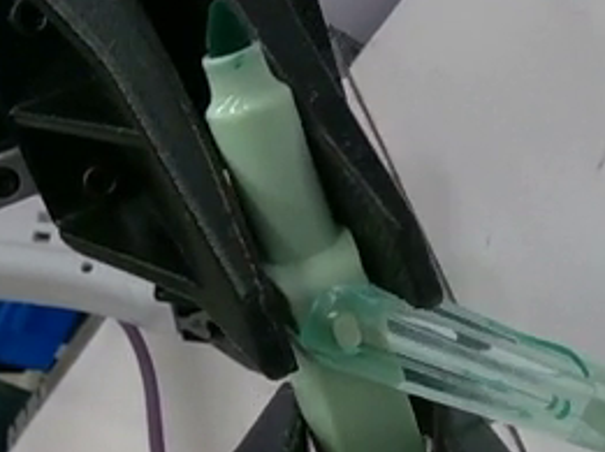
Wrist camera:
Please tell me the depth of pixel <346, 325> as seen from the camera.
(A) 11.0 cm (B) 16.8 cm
(A)
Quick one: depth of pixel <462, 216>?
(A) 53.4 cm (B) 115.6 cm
(A)
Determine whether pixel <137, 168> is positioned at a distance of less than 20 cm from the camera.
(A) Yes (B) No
(A)
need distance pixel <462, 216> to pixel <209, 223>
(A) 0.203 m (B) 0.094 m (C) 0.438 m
(C)
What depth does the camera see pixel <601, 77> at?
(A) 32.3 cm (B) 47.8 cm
(B)
